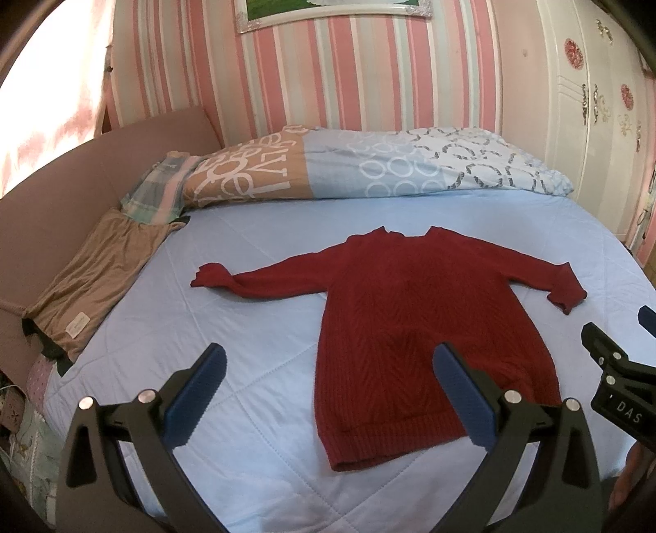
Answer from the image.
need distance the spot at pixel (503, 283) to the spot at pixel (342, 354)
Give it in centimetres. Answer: 37.9
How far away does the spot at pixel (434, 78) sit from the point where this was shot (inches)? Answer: 49.8
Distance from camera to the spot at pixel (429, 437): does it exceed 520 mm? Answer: No.
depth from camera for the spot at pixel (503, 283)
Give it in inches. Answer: 17.8
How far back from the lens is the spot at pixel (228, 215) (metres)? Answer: 0.897
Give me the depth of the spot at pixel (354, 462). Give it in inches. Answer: 9.8
